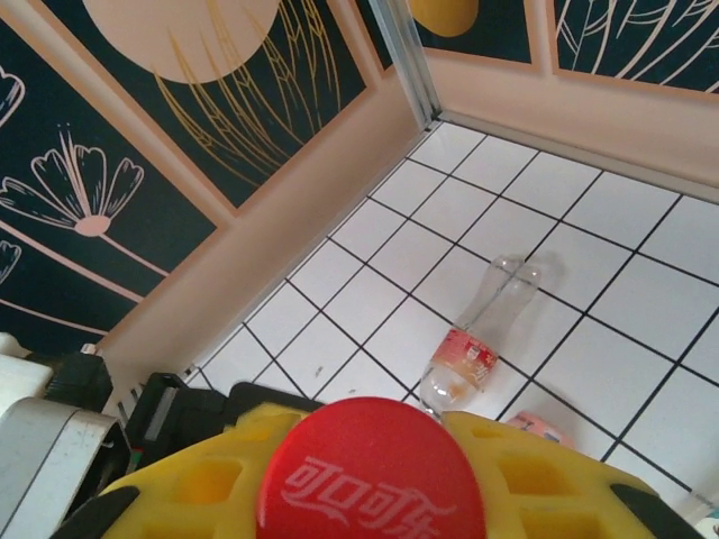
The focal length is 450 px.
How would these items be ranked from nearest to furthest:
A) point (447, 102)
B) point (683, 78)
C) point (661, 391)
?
point (661, 391)
point (683, 78)
point (447, 102)

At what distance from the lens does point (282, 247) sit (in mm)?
793

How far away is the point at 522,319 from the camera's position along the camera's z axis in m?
0.536

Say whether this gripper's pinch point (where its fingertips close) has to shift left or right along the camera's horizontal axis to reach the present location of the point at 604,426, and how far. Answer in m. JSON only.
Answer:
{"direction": "right", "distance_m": 0.243}

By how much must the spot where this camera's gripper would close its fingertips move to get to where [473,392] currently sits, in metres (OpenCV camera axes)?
(0.129, 0.102, 0.416)

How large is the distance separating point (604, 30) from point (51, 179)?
26.79 inches

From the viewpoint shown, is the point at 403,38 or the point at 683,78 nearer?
the point at 683,78

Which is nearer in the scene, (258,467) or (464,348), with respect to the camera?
(258,467)

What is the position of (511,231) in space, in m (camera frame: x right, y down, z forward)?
(0.210, -0.058, 0.611)

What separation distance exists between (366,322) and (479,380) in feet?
0.651

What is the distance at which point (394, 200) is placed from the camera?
73.9 centimetres

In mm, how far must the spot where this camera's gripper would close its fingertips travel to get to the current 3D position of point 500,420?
437

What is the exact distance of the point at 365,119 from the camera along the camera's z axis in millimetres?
791

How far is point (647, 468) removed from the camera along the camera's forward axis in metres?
0.407

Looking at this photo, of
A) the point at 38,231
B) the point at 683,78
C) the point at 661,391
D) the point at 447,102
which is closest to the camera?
the point at 661,391

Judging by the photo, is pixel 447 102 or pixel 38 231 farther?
pixel 447 102

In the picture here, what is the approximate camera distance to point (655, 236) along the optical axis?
52.3 cm

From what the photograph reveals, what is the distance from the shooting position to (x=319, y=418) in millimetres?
75

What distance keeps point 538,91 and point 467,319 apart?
35.0cm

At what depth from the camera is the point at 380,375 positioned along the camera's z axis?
0.573m

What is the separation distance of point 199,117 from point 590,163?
1.815 feet

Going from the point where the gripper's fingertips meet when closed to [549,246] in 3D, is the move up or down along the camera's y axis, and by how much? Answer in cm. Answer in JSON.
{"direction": "up", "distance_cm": 7.0}

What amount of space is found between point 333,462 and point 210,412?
0.378ft

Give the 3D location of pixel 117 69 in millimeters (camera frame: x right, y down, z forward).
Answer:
(-295, -250, 536)

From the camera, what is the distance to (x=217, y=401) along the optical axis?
171 mm

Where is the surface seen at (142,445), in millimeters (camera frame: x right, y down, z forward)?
(-80, 63, 161)

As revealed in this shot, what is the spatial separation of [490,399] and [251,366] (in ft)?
1.168
